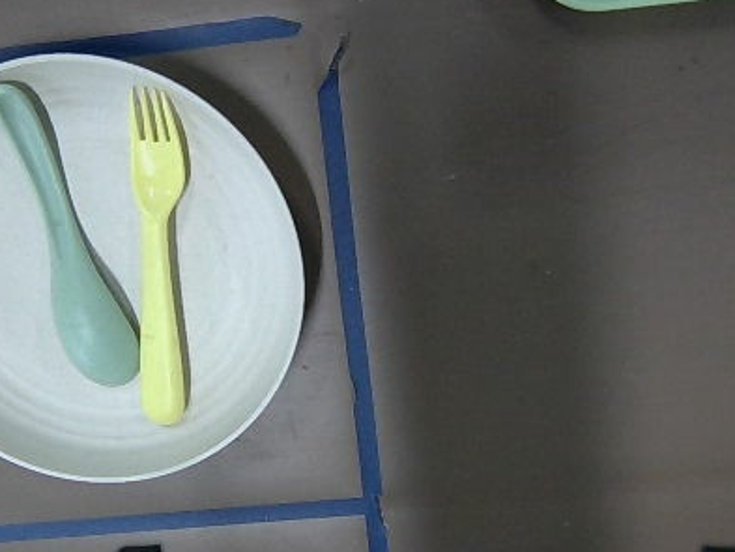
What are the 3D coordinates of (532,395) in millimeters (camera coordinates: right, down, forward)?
(80, 59, 427)

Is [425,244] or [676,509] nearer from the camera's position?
[425,244]

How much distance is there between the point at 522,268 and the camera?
1.347 ft

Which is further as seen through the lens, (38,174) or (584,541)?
(584,541)

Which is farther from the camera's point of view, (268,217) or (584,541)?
(584,541)

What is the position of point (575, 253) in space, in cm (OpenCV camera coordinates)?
(9.7, -1.0, 40.8)

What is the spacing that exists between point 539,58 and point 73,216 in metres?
0.224

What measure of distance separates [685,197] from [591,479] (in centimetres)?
14.6

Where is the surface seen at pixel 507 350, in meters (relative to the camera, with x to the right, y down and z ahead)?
(0.068, 0.036, 0.421)

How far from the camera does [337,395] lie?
0.431m

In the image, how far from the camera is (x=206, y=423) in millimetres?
421

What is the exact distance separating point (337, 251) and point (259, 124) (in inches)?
2.74

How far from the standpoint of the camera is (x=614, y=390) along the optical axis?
42.5cm

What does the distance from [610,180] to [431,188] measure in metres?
0.081

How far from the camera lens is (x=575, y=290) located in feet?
1.353

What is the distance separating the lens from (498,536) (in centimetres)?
44.6

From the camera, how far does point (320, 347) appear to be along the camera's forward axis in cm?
42.5

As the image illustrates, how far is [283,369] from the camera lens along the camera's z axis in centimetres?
39.9

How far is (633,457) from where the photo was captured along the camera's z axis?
17.07 inches

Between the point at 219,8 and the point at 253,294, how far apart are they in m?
0.131

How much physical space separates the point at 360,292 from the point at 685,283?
0.152 metres
